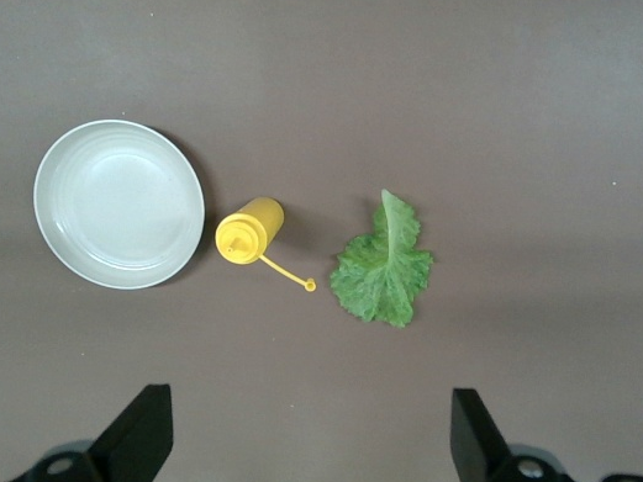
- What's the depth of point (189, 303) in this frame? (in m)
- ~0.61 m
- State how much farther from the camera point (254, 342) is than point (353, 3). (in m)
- ~0.10 m
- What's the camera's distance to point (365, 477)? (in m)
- ~0.65 m
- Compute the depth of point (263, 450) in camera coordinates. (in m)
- ~0.65 m
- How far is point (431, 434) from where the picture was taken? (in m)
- ~0.63 m
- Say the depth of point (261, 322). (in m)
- ~0.61 m
